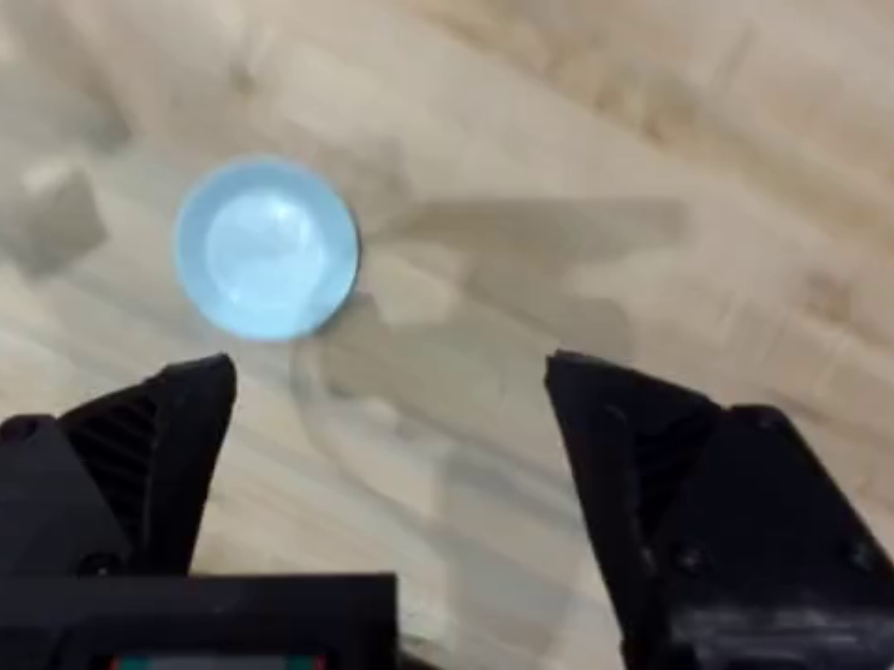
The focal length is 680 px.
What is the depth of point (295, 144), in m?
0.422
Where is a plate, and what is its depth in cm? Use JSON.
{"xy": [263, 222], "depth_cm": 42.5}
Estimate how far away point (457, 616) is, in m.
0.467
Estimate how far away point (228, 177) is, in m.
0.419
